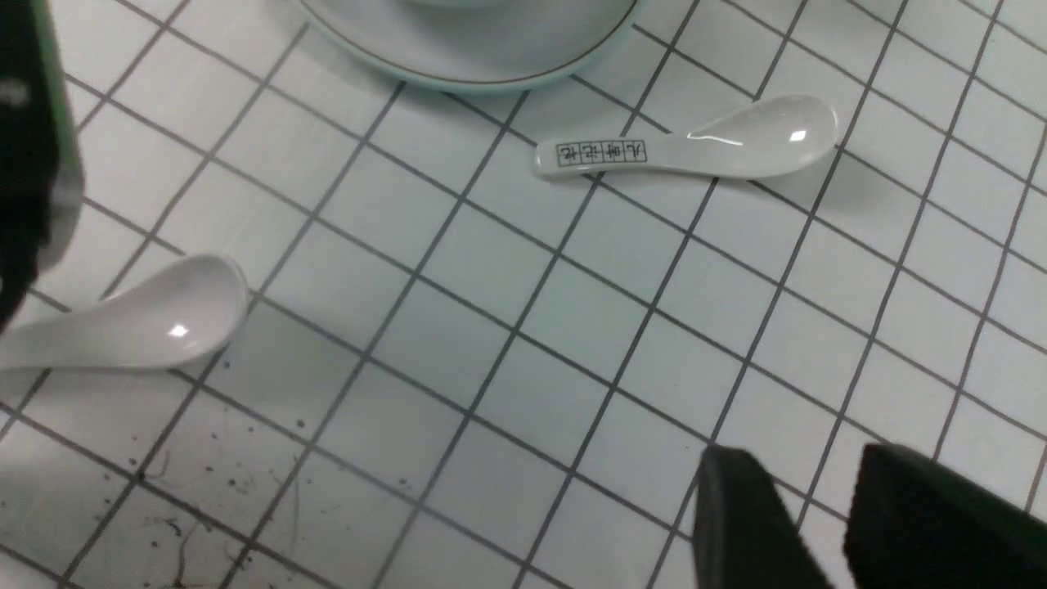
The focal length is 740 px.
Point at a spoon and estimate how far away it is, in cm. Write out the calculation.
Pixel: (769, 140)
Opposite edges: (568, 175), (836, 125)
Span in pixels = √((836 - 568)² + (175 - 125)²) = 273 px
True span ≈ 12.1 cm
Depth = focal length × true span / span in pixels = 740 × 12.1 / 273 = 32.8 cm
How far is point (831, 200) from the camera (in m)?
0.357
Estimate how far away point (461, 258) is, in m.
0.316
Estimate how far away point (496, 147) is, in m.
0.330
